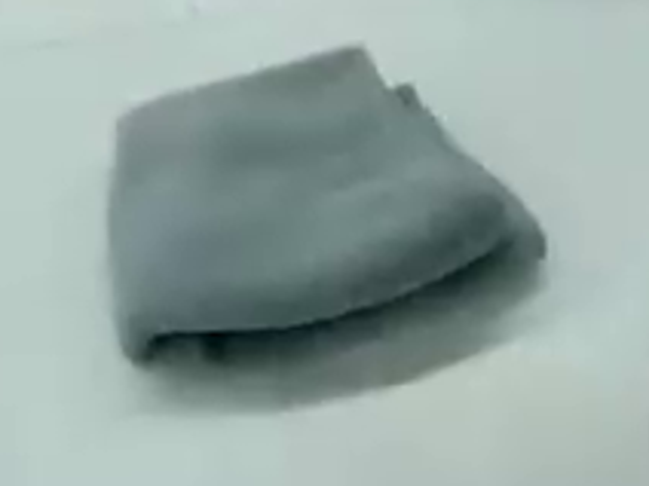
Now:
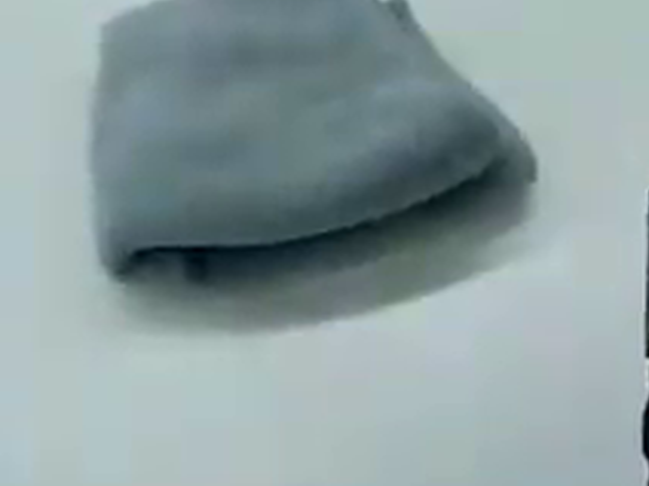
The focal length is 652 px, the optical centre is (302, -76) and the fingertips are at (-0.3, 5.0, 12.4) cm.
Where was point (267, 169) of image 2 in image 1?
[283, 254]
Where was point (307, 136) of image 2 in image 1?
[322, 220]
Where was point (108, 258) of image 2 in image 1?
[128, 344]
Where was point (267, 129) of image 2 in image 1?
[282, 215]
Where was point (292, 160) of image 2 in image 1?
[307, 244]
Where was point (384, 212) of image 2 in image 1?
[398, 292]
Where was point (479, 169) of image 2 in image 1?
[487, 249]
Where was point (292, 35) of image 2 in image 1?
[304, 123]
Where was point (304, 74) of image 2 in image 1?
[317, 161]
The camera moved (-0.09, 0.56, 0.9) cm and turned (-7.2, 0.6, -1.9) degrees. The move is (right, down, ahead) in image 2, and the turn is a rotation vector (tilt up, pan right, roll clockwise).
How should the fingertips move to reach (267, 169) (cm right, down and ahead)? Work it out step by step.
Match in image 1: (283, 254)
Lens distortion: too large to triangulate
Estimated depth ~ 23.7 cm
Right of the camera ~ -1.3 cm
Down from the camera ~ 9.4 cm
From the fingertips = (right, down, depth) - fingertips = (-1.3, 9.4, 23.7) - (-0.3, 5.0, 12.4) = (-1.0, 4.4, 11.3) cm
Between the fingers? no
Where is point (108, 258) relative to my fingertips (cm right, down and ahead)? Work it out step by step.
Match in image 1: (128, 344)
Lens distortion: too large to triangulate
Estimated depth ~ 21.8 cm
Right of the camera ~ -7.4 cm
Down from the camera ~ 12.8 cm
From the fingertips = (right, down, depth) - fingertips = (-7.4, 12.8, 21.8) - (-0.3, 5.0, 12.4) = (-7.1, 7.8, 9.4) cm
Between the fingers? no
